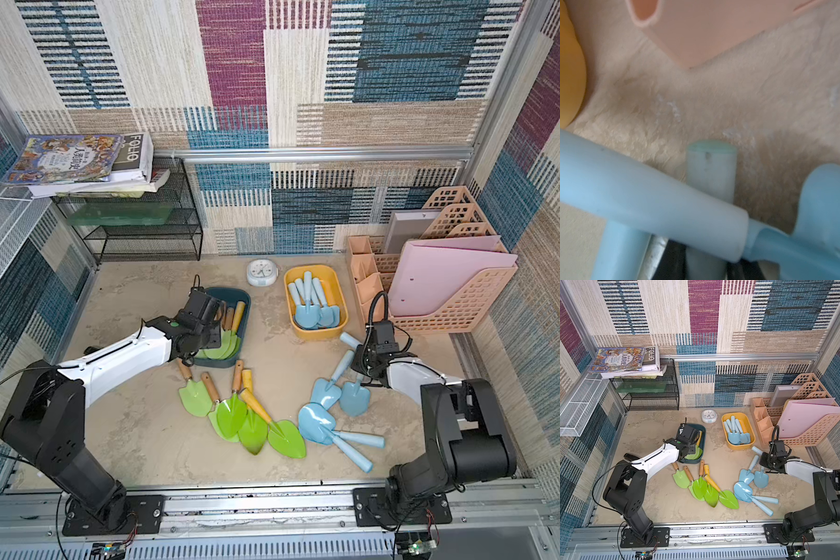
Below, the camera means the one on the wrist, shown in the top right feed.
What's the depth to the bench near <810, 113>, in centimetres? 9.0 centimetres
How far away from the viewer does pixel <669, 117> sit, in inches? 4.3 inches
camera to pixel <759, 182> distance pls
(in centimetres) 9.7 centimetres
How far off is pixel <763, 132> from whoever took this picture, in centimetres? 9.6 centimetres
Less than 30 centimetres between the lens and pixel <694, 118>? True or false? True
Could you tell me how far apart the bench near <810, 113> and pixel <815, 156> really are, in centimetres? 2.1 centimetres
